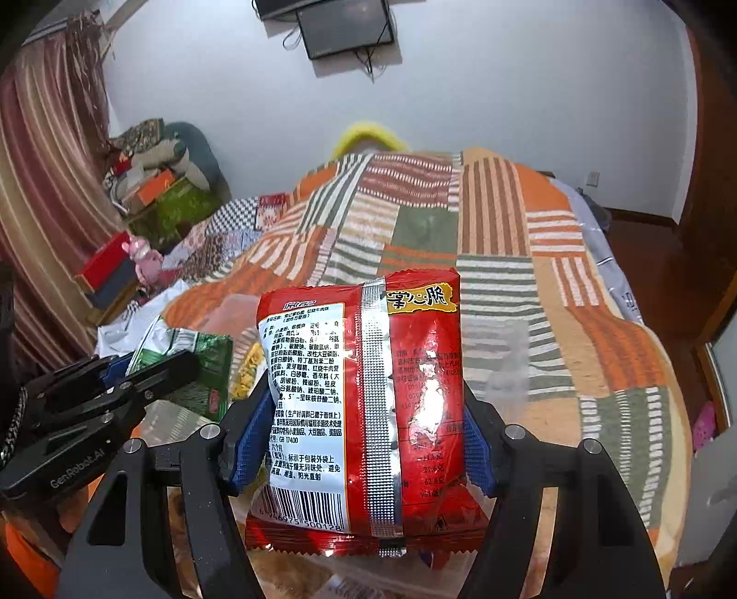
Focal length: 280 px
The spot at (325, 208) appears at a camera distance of forty-eight centimetres.
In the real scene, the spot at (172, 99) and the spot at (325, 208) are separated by one hundred sixty-three centimetres, point to point.
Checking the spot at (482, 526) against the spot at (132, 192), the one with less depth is the spot at (482, 526).
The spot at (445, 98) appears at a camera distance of one hundred six centimetres.
